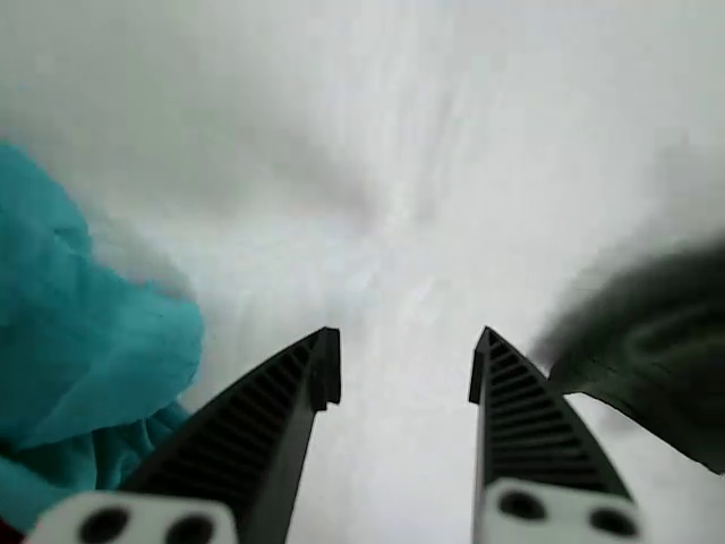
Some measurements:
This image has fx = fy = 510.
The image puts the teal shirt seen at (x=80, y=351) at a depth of 130 millimetres.
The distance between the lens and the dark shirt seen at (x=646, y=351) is 166 millimetres.
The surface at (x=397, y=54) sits 131 millimetres from the camera.
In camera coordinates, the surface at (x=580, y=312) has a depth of 168 millimetres.
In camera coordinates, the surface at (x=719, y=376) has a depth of 164 millimetres.
